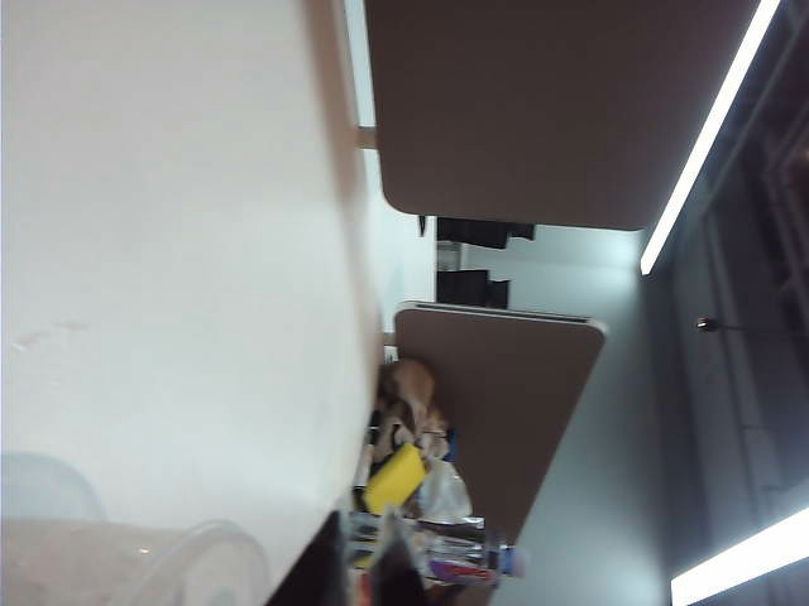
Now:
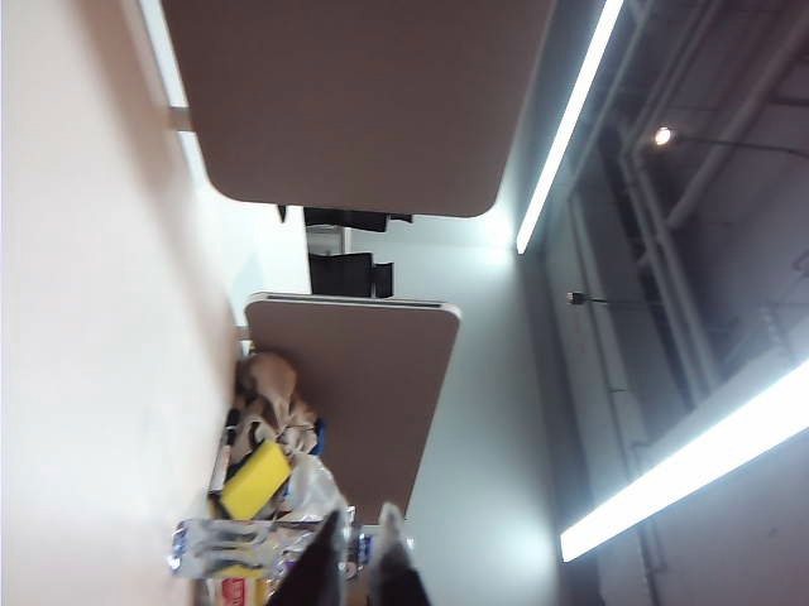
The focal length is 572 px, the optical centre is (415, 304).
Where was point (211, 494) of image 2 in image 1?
[356, 488]
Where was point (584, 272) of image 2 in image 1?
[718, 297]
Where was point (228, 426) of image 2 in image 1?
[371, 426]
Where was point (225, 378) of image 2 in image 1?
[372, 380]
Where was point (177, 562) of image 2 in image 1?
hidden
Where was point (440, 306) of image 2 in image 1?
[586, 321]
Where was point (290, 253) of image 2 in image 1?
[424, 265]
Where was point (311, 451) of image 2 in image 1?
[444, 458]
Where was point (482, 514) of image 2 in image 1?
[588, 544]
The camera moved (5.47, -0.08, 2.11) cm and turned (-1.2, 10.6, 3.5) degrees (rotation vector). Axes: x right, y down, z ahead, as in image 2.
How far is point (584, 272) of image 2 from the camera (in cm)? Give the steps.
Same point in image 1: (718, 297)
Lens distortion: small
Corrected for the turn = (718, 297) rotated by (1.2, -10.6, -3.5) degrees = (592, 272)
Shift in x = 592 - 584 = 8 px, too small to triangulate
Depth ~ 512.9 cm
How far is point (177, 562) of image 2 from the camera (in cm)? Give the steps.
Same point in image 1: hidden, so can't triangulate
Depth ~ 63.4 cm
